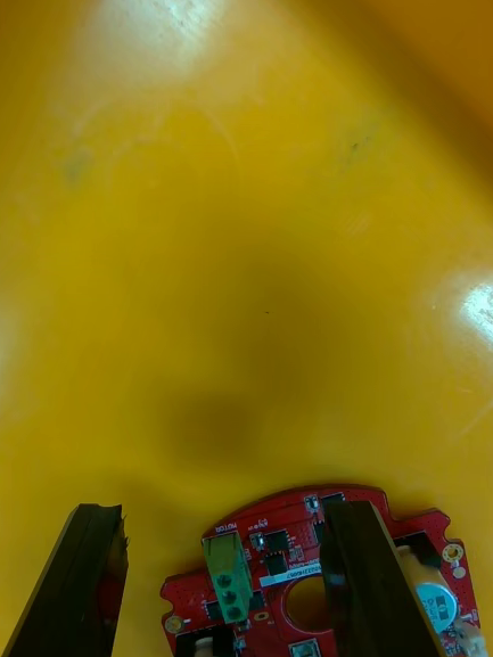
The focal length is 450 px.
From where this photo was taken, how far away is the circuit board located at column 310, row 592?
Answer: 13.8 cm
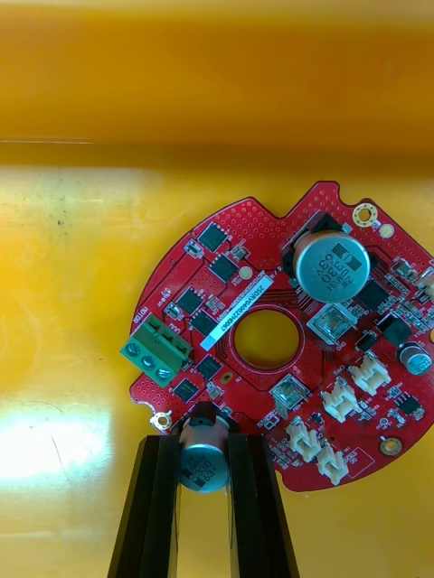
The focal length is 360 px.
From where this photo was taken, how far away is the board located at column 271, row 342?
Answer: 10.7 cm
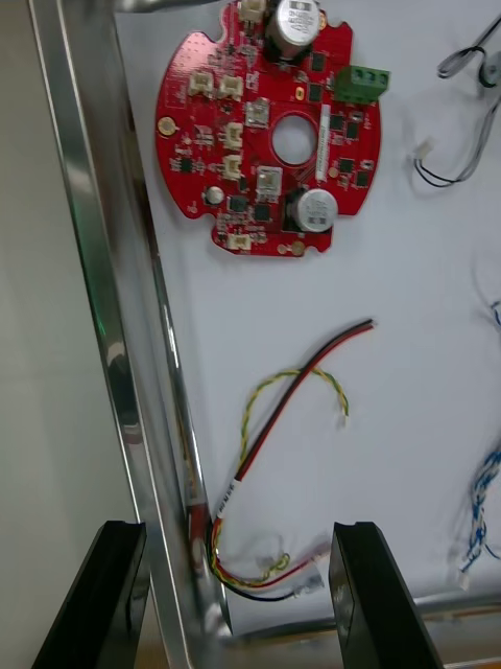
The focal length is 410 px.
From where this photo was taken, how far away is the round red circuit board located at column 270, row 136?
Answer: 16.0 cm
